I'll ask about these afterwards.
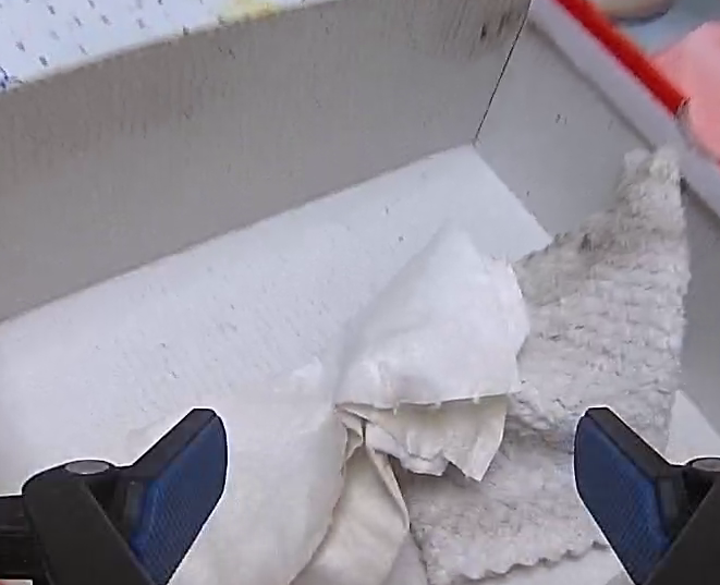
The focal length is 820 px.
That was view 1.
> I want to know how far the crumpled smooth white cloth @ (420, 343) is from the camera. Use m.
0.243 metres
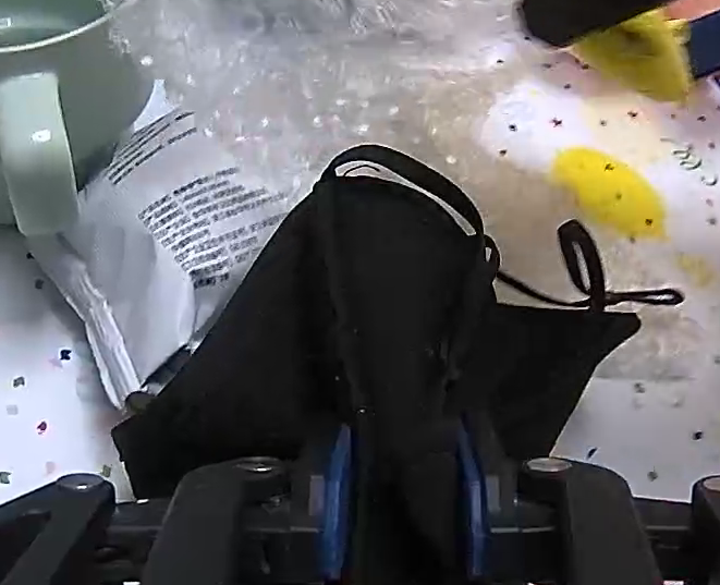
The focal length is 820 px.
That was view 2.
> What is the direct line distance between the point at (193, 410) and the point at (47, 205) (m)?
0.074 metres
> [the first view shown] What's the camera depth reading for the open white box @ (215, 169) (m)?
0.299 metres
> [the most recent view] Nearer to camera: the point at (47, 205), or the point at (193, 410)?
The point at (193, 410)
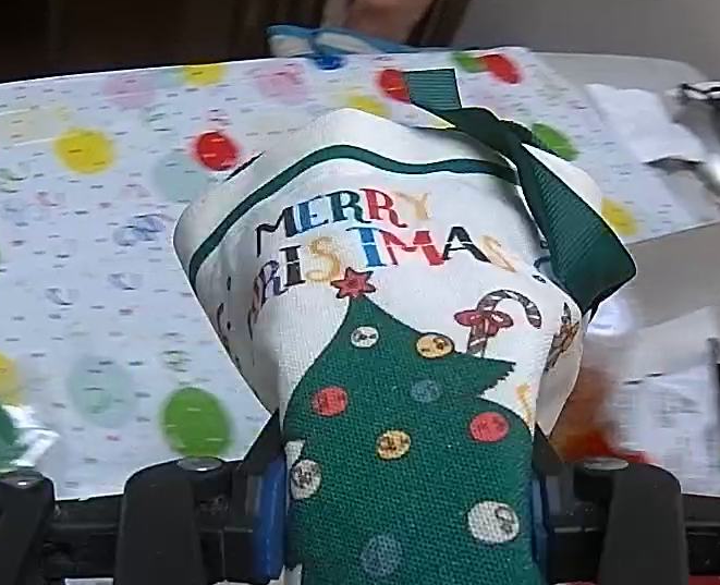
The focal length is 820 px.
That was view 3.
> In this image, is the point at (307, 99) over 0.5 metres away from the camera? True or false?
True
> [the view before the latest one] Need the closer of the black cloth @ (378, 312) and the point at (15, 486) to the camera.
The black cloth @ (378, 312)
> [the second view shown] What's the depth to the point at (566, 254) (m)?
0.269 metres
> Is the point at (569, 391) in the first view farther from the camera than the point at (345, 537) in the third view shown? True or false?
True
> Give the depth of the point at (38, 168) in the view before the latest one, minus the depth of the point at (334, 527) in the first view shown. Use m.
-0.056 metres
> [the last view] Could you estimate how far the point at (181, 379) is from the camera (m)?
0.459 metres
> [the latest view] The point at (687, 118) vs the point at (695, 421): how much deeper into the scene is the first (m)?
0.344 metres
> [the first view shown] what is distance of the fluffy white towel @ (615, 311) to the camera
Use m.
0.265 metres
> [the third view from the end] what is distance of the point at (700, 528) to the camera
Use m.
0.082 metres
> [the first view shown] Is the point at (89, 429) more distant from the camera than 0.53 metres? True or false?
False
